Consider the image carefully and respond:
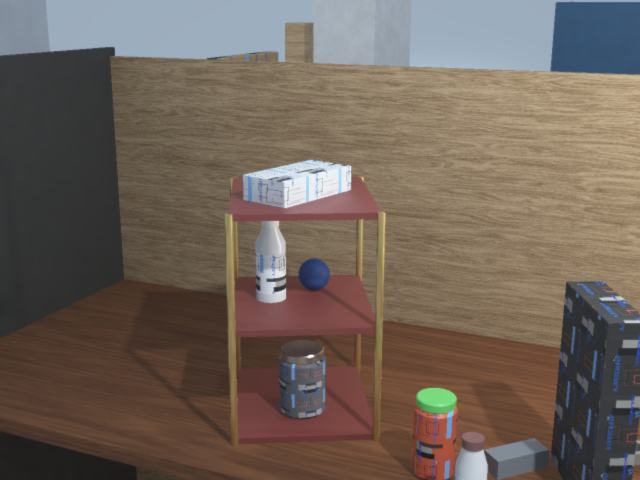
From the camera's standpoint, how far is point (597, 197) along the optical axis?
1642mm

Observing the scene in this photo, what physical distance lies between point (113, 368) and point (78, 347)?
5.53 inches

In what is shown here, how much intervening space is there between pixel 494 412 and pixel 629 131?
589 millimetres

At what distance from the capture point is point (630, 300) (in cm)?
166.6

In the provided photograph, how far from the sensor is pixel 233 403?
133.9 cm

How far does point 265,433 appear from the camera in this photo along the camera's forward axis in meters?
1.379

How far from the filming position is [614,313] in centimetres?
111.8

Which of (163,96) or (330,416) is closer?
(330,416)

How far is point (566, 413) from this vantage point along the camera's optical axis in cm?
124.9

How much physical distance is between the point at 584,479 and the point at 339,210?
0.521 meters

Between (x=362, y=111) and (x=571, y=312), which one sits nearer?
(x=571, y=312)

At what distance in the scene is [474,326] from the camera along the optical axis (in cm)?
181.3

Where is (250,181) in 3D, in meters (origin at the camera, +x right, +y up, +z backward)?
(-0.110, 0.092, -1.331)

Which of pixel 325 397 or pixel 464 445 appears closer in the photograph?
pixel 464 445

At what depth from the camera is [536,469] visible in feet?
4.242

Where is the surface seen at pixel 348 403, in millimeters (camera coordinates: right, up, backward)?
(50, -288, -1482)

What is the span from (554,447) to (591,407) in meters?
0.184
